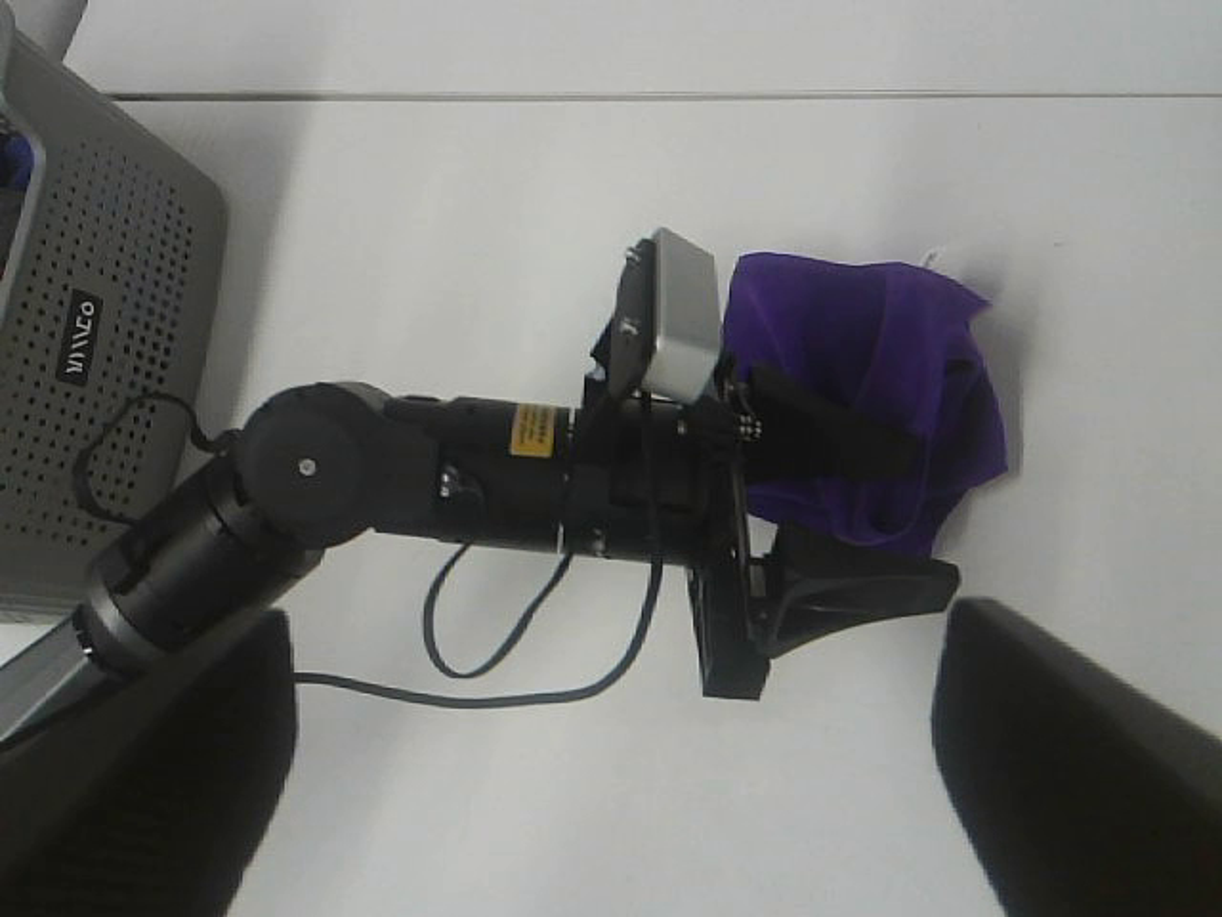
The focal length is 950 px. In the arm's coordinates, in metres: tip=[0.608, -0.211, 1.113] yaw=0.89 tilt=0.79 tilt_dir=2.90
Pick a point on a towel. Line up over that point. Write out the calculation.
Towel: pixel (871, 375)
Where the gripper would land: (902, 735)
Error right in the picture ~ 0.005 m (as if seen from straight overhead; perspective puts the point's pixel left of the landing spot)
Error up in the picture ~ 0.170 m
Picture right, in the arm's axes = (cos(yaw), sin(yaw)) = (cos(0.89), sin(0.89)) = (0.629, 0.777)
Picture up, in the arm's axes = (-sin(yaw), cos(yaw)) = (-0.777, 0.629)
Move = error right * picture right + error up * picture up = 0.005 * (0.629, 0.777) + 0.170 * (-0.777, 0.629) = (-0.129, 0.111) m
Goal = tip + move = (0.608, -0.211) + (-0.129, 0.111) = (0.479, -0.100) m
Distance to move = sqrt((-0.129)**2 + 0.111**2) = 0.170 m
Lined up to begin with (within 0.02 m)? 0.170 >= 0.02, so no
